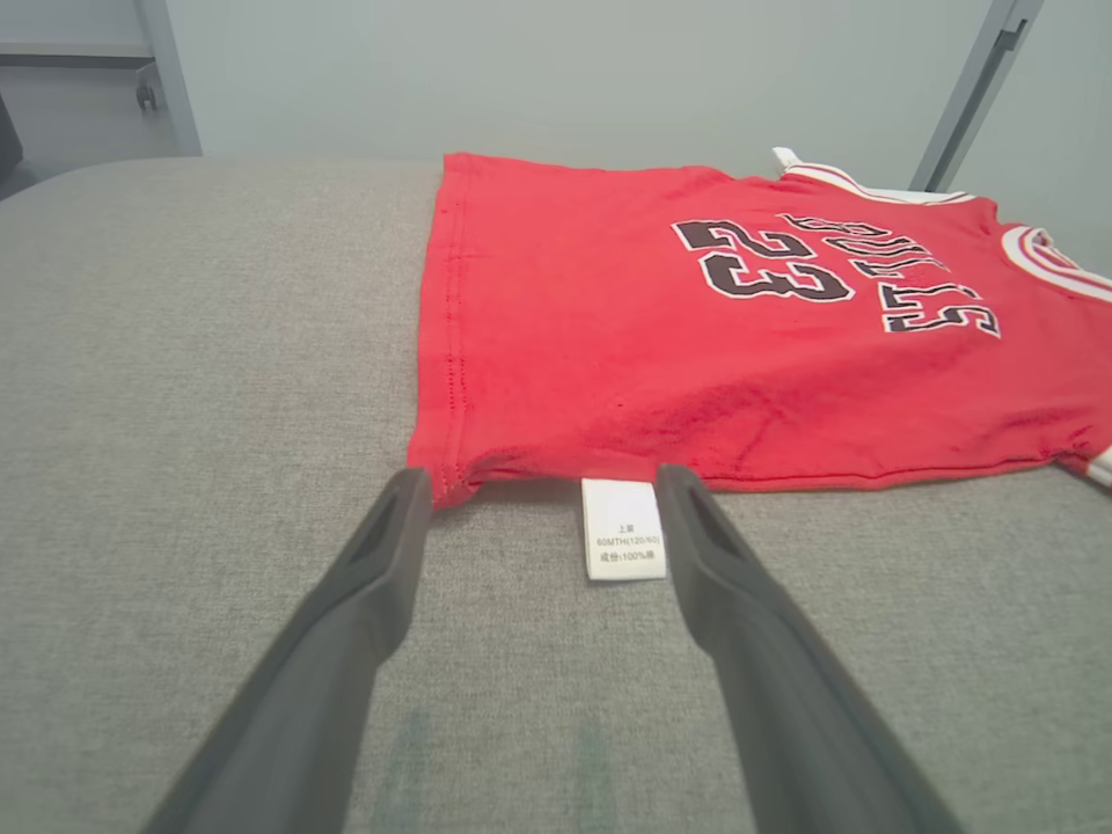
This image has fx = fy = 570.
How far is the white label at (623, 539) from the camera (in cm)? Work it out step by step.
Real size: about 3.1 cm
Edge pixels: (620, 481), (626, 580)
Size in pixels = sqrt((626 - 620)^2 + (580 - 481)^2) = 99 px
Depth = focal length * real size / size in pixels = 570 * 3.1 / 99 = 17.8 cm
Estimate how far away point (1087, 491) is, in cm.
22.0
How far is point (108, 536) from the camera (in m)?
0.172
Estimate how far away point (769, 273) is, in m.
0.308
